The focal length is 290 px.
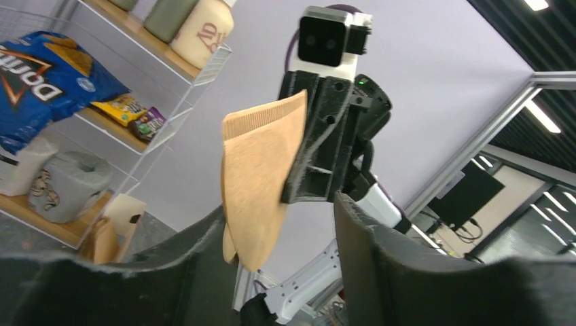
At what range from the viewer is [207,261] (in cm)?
7.8

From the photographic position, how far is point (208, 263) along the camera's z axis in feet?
0.26

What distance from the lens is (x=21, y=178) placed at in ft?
1.78

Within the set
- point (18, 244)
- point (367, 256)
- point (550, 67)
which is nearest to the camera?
point (367, 256)

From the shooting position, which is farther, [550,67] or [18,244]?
[550,67]

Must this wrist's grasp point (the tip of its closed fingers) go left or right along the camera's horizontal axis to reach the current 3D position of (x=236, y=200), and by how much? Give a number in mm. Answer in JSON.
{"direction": "left", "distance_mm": 20}

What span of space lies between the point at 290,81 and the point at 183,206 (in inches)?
27.16

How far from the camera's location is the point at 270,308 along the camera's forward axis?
568mm

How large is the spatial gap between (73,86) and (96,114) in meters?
0.06

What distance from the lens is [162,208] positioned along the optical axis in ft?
2.70

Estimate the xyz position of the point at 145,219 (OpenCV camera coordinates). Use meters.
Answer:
(-0.389, 0.148, 0.769)

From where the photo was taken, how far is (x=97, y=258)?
51.2 cm

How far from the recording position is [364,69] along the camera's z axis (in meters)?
0.75

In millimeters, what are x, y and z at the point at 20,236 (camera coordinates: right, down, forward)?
(-487, 131, 520)

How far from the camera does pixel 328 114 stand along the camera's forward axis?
225mm

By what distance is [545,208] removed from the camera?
13.459ft

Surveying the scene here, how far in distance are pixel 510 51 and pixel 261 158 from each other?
891 millimetres

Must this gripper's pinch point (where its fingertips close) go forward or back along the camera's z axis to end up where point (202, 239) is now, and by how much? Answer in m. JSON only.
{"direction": "back", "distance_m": 0.061}

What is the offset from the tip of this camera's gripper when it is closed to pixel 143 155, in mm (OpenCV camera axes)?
(-267, -34, 378)

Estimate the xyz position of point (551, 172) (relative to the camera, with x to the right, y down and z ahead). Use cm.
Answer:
(369.3, 12.3, 414.7)

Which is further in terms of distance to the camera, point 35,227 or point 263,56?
point 263,56

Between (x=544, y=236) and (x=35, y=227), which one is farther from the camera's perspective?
(x=544, y=236)

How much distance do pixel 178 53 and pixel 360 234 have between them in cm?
57.4

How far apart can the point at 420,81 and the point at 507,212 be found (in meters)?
4.68

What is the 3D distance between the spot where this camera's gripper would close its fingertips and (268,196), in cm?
1.1

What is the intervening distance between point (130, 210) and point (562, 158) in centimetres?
499.5

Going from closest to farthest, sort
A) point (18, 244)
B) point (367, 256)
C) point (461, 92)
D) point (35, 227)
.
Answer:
point (367, 256)
point (18, 244)
point (35, 227)
point (461, 92)
